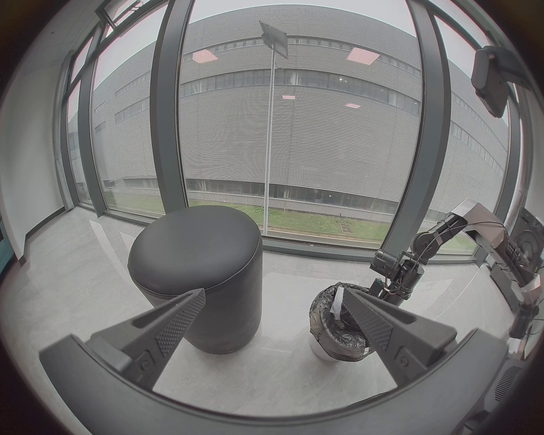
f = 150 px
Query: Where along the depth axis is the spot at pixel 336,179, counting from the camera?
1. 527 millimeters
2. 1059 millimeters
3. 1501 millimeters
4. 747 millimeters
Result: 4
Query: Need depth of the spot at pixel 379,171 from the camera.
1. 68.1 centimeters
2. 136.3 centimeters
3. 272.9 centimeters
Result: 1
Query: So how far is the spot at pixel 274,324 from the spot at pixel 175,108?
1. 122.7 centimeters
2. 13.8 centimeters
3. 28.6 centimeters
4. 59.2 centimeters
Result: 1
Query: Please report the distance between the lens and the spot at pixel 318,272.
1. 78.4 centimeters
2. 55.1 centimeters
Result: 1
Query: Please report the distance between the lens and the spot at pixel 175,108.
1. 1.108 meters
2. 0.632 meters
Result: 2
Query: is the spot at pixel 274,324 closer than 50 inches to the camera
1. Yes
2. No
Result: 1
